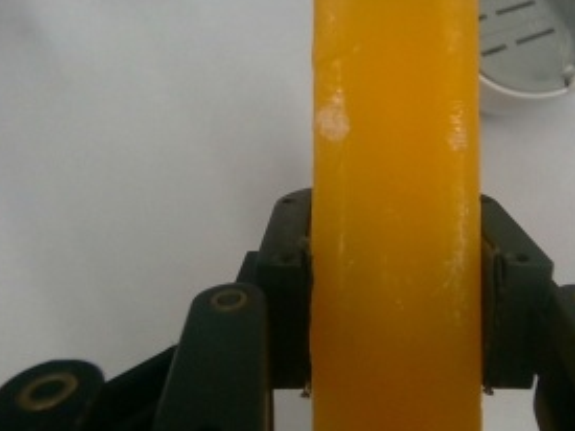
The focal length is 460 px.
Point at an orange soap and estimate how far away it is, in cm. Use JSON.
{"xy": [396, 208], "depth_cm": 7.8}
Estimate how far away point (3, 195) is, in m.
0.21
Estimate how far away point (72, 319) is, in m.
0.20
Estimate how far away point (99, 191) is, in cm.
21.6
